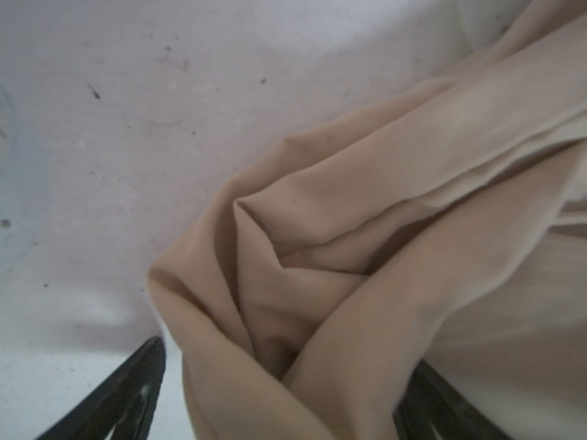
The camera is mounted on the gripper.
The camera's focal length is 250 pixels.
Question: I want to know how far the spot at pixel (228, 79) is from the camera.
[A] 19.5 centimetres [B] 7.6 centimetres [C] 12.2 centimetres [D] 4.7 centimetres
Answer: [B]

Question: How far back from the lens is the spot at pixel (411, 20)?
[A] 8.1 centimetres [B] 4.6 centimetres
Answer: [A]

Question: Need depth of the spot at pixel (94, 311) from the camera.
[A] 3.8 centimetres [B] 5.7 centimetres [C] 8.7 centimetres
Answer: [C]

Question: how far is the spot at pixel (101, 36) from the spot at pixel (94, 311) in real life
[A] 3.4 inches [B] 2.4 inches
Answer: [A]

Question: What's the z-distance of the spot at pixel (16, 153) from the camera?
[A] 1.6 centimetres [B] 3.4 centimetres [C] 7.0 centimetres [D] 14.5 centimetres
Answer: [C]

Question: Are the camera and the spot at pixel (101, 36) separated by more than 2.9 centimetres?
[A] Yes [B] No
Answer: [A]

